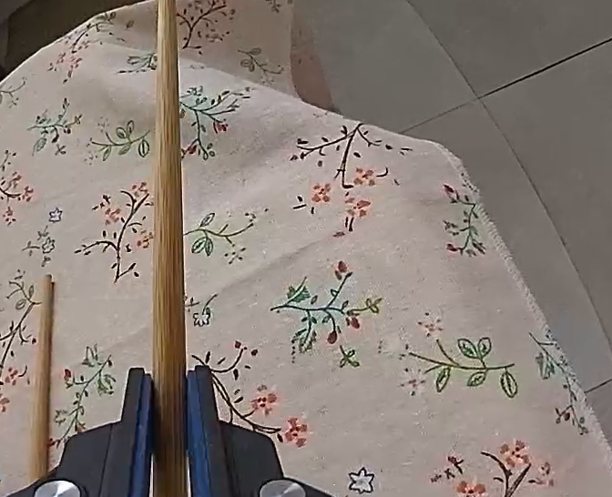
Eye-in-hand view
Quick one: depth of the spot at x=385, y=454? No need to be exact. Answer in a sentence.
The distance from the camera to the spot at x=385, y=454 is 19 centimeters.

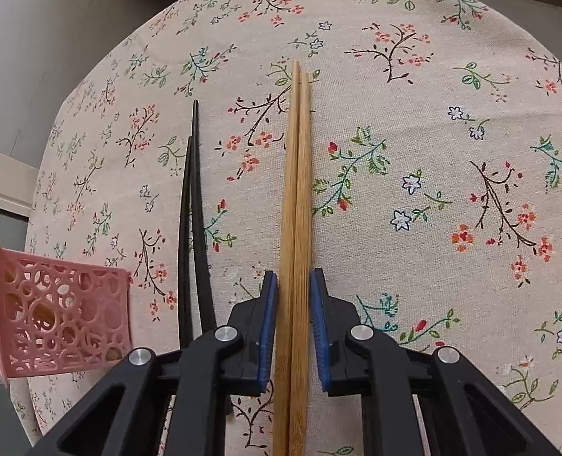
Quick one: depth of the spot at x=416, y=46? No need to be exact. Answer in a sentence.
The distance from the camera to the spot at x=416, y=46 is 13 centimeters.

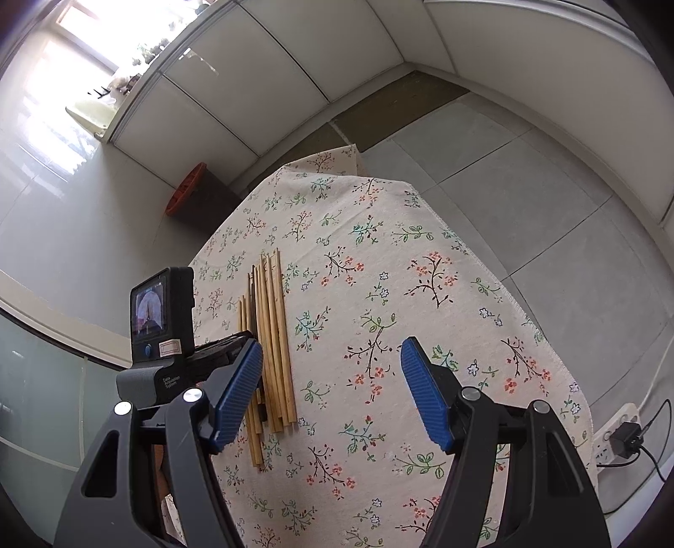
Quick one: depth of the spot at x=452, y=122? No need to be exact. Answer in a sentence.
The distance from the camera to the spot at x=452, y=122 is 63 centimeters.

